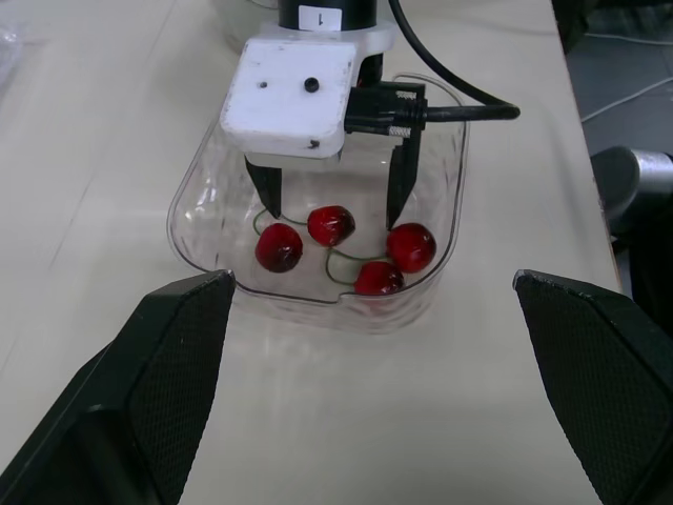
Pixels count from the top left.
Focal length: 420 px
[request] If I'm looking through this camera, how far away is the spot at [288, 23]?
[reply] Somewhere near 19.2 cm.
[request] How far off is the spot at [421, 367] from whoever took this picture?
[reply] It's about 24.3 cm away.
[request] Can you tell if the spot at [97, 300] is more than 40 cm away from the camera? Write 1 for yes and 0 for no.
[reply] 0
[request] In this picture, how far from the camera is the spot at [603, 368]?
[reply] About 6.9 cm from the camera.
